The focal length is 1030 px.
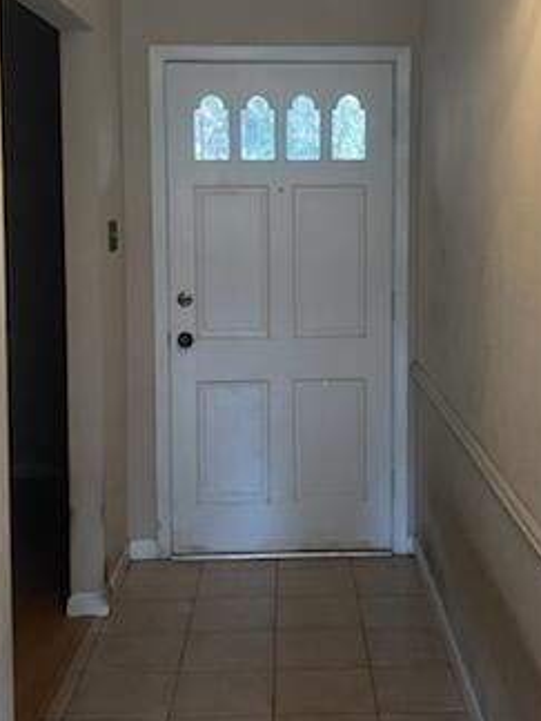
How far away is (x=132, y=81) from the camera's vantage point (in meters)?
3.84

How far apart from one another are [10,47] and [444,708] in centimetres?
322

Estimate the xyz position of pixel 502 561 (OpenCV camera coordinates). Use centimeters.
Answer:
(54, 47, 242)

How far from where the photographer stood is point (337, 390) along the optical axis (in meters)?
4.07

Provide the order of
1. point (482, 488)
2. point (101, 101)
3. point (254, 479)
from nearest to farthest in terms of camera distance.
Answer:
point (482, 488), point (101, 101), point (254, 479)

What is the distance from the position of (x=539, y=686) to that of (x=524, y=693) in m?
0.15

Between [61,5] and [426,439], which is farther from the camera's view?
[426,439]

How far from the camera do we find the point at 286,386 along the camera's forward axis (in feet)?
13.3

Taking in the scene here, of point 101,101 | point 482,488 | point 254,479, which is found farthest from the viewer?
point 254,479

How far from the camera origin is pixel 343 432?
4099 millimetres

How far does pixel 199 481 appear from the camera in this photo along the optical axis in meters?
4.11

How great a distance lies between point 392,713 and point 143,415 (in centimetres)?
162

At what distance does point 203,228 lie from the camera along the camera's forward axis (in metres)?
3.96

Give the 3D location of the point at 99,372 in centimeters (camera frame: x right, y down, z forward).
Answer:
(-58, 4, 351)

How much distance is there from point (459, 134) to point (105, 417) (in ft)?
5.05

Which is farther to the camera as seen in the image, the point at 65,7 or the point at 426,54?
the point at 426,54

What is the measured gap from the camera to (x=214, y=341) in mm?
4029

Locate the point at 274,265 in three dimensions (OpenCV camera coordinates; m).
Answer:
(0.02, -0.37, 3.99)

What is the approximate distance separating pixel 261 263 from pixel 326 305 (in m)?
0.30

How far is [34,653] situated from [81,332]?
1023 mm

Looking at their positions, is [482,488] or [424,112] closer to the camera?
[482,488]

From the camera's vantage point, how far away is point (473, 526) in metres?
2.80

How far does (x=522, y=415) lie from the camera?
2.22 metres
